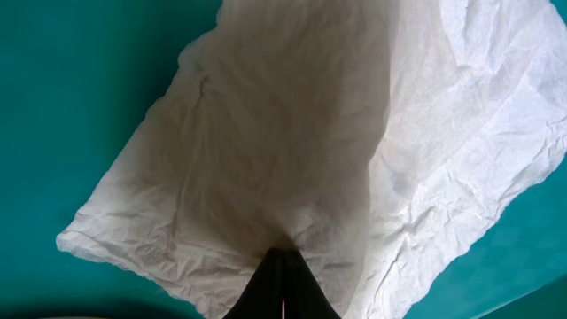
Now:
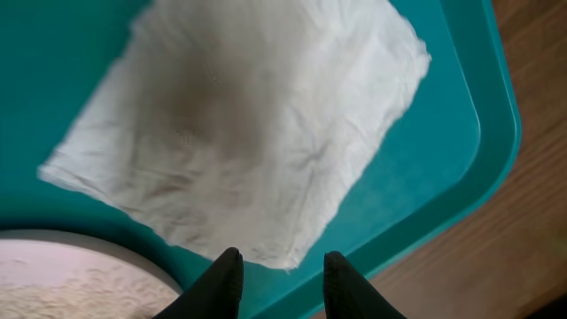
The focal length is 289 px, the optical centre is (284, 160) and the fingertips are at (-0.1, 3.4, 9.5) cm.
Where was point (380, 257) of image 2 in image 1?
out of view
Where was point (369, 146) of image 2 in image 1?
[485, 215]
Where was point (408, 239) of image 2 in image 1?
out of view
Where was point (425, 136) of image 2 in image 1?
out of view
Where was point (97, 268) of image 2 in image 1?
out of view
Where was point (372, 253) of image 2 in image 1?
out of view
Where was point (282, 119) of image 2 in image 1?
[377, 183]
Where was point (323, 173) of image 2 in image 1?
[418, 246]
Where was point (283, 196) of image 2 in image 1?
[361, 272]
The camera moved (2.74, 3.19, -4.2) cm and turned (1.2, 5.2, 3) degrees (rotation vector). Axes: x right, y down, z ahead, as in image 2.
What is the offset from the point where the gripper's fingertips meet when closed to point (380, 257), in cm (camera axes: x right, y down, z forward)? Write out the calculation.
Match in image 1: out of view, so can't triangulate
Estimated depth ≈ 20.0 cm
Right of the camera = (x − centre x) × depth ÷ focal length = (380 − 284) × 20.0 ÷ 289 = 6.6 cm
Down from the camera = (y − centre y) × depth ÷ focal length = (257 − 160) × 20.0 ÷ 289 = 6.7 cm
Offset = (right, down, depth) − fingertips = (6.6, 6.7, 20.0) − (-0.1, 3.4, 9.5) = (6.7, 3.3, 10.5) cm
Between the fingers? no
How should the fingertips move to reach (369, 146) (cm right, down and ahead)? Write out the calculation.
Match in image 1: (485, 215)
Lens distortion: small
Without the rotation = (485, 215) rotated by (-1.2, -5.2, -3) degrees = (452, 209)
Shift in x = 452 − 369 = 83 px
Pixels from centre = 452 − 284 = 168 px
Depth = (focal length × move right − pixels from centre × move ahead) ÷ shift = (289 × 2.74 − 168 × (-4.2)) ÷ 83 = (791.86 − (-705.6)) ÷ 83 = 1497.46 ÷ 83 = 18.0 cm
Right of the camera = (x − centre x) × depth ÷ focal length = (369 − 284) × 18.0 ÷ 289 = 5.3 cm
Down from the camera = (y − centre y) × depth ÷ focal length = (146 − 160) × 18.0 ÷ 289 = -0.9 cm
Offset = (right, down, depth) − fingertips = (5.3, -0.9, 18.0) − (-0.1, 3.4, 9.5) = (5.4, -4.3, 8.5) cm
Between the fingers? no
